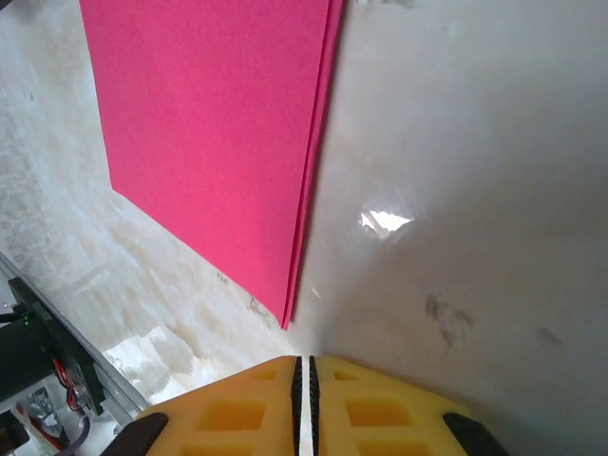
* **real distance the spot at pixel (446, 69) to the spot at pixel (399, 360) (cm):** 5.6
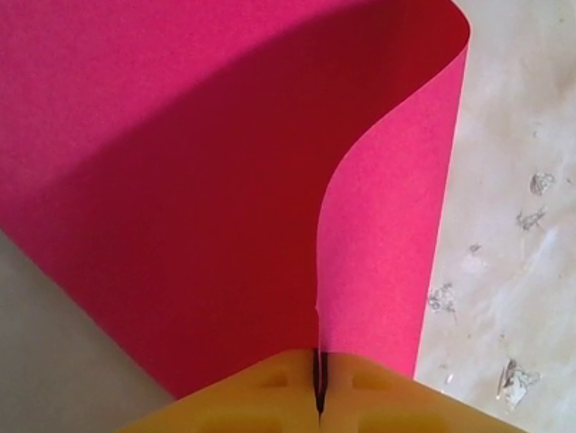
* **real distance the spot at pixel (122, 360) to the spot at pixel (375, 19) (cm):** 8.5
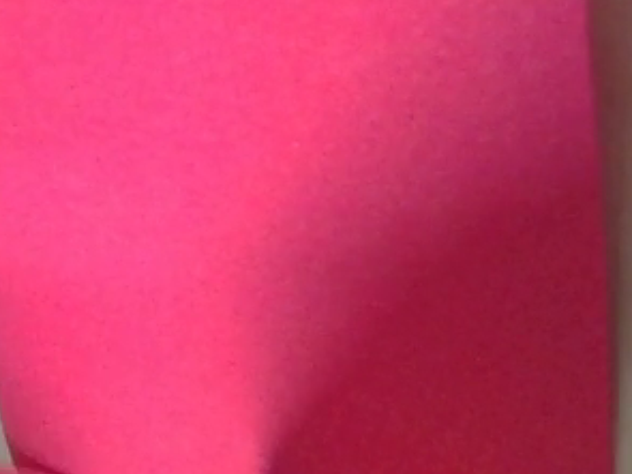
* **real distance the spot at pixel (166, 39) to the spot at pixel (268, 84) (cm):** 1.6
